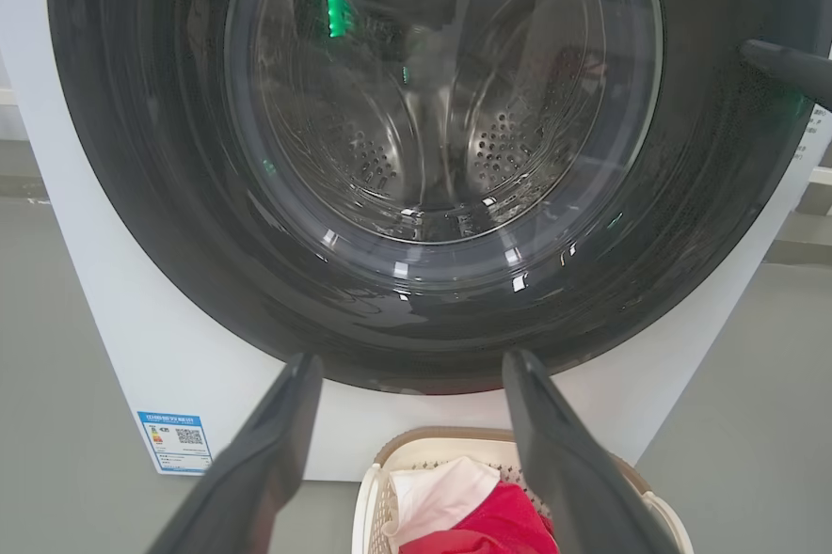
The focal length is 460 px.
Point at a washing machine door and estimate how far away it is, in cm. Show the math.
Pixel: (186, 196)
Endpoints: (99, 178), (780, 178)
Apparent size = 780 - 99 = 681 px
Physical size: about 46.5 cm
Depth = focal length * physical size / apparent size = 460 * 46.5 / 681 = 31.4 cm
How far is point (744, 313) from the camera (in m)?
0.995
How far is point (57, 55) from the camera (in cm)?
25.8
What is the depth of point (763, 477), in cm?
64.7
